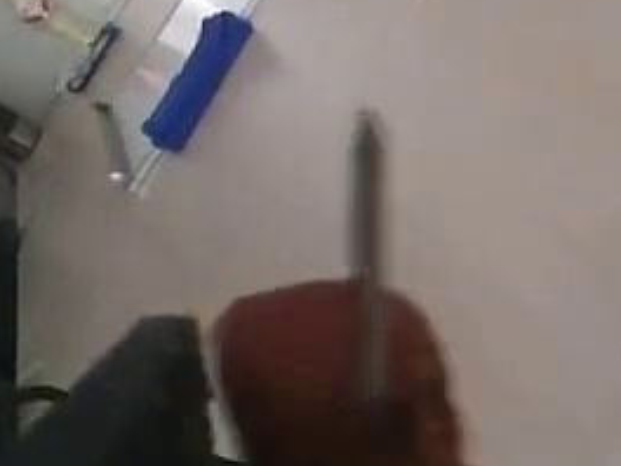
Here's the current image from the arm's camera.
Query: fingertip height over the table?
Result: 248 mm
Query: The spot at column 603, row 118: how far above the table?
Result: 0 mm
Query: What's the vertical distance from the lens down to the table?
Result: 311 mm
